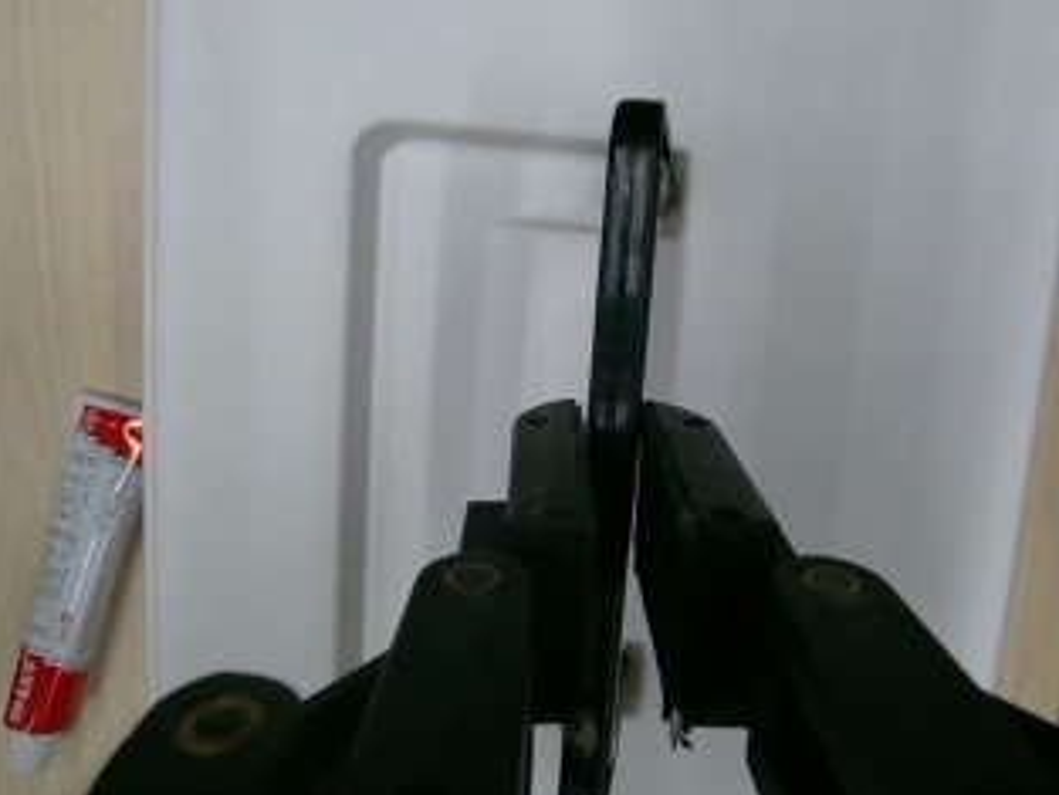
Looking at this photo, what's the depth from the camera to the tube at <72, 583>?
It's about 25.1 centimeters away.
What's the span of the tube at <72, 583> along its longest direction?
Somewhere around 13.3 centimeters.
